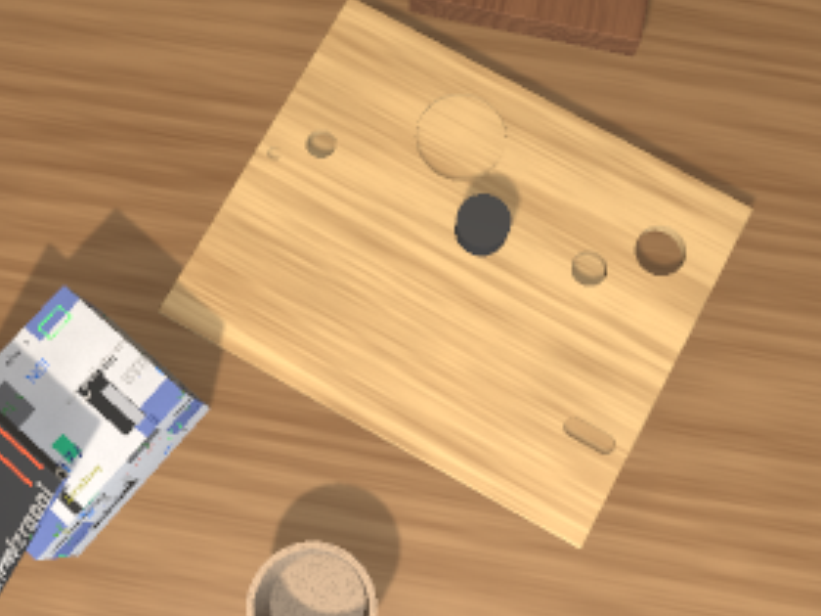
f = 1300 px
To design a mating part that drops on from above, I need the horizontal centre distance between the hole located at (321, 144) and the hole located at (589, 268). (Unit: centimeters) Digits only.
13.6

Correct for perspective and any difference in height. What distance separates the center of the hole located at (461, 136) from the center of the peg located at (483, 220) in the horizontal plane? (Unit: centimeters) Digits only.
4.5

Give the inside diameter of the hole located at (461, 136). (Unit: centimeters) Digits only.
4.2

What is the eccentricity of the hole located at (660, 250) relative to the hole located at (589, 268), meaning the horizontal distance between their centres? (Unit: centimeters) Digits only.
3.4

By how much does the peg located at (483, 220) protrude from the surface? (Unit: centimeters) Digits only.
2.0

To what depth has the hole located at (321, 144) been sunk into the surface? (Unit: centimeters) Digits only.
0.9

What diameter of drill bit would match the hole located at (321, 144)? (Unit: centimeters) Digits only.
1.4

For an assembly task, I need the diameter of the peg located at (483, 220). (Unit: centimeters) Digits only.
2.5

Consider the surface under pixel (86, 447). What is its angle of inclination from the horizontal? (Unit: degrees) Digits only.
0

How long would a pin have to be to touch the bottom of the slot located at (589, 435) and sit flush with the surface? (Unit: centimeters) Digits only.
0.4

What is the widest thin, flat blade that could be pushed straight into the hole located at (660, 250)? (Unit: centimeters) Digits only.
2.4

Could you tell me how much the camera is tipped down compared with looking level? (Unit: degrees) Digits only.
81

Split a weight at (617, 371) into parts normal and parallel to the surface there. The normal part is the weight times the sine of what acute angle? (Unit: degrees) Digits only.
90

